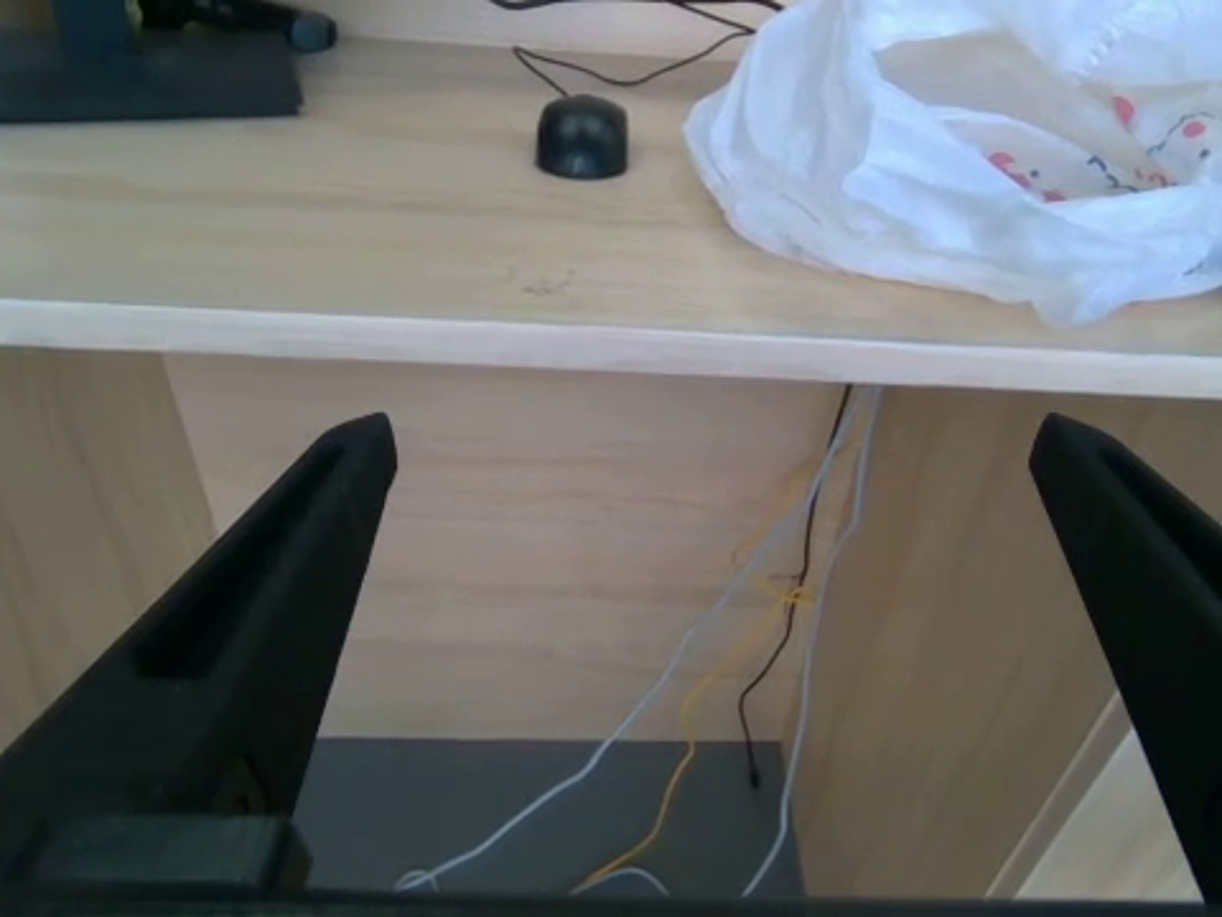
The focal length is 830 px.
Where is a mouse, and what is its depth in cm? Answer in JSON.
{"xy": [584, 138], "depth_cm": 42.9}
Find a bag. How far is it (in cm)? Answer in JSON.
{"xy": [978, 161], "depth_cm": 28.4}
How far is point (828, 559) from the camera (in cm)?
94.7
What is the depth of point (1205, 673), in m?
0.090
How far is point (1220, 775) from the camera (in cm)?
8.6
